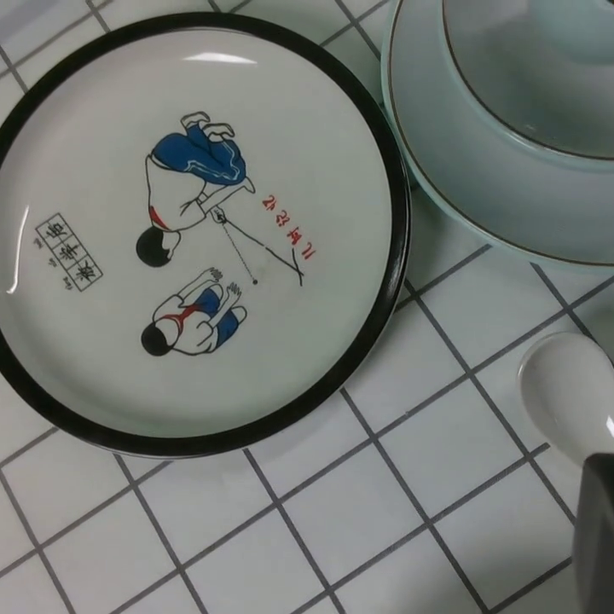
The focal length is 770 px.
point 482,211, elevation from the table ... 17 mm
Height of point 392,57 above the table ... 19 mm
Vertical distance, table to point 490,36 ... 21 mm
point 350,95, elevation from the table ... 22 mm
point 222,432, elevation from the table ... 21 mm
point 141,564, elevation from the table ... 0 mm
